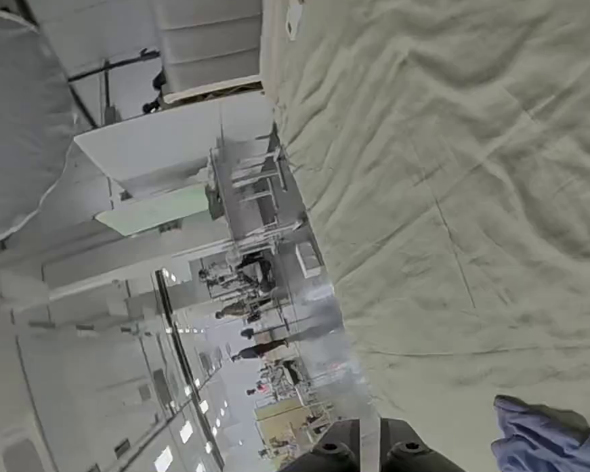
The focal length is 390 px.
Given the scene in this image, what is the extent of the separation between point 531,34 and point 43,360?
8170 mm

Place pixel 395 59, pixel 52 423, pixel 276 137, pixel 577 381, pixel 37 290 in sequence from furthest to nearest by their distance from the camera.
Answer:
pixel 52 423 → pixel 37 290 → pixel 276 137 → pixel 395 59 → pixel 577 381

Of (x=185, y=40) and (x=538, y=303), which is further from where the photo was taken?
(x=185, y=40)

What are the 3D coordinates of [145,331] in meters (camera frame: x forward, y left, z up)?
(7.675, 3.189, -1.942)

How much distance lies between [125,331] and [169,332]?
992 millimetres

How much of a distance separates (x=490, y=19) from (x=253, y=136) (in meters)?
3.729

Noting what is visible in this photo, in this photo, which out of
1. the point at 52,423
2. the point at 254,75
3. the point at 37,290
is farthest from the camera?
the point at 52,423

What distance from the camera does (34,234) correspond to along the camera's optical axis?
238.74 inches

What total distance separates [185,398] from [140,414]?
111.3 cm

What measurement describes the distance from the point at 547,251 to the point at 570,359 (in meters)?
0.111

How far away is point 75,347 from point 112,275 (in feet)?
7.982

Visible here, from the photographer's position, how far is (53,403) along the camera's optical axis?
605.7 cm

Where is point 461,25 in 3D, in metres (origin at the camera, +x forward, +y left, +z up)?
(0.337, -0.163, 0.224)

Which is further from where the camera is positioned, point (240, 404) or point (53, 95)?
point (240, 404)

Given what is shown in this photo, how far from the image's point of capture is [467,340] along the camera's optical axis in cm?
47.6

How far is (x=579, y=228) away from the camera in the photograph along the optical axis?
25.9cm

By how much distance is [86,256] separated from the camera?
608.7 cm

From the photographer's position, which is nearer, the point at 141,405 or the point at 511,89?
the point at 511,89

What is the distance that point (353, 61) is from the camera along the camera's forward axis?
61.3 cm

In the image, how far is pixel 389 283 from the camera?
0.709 metres

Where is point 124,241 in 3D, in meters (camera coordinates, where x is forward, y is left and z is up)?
(6.196, 2.896, -0.065)

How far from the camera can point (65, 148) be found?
142.4 cm

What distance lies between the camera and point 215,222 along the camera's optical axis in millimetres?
6336
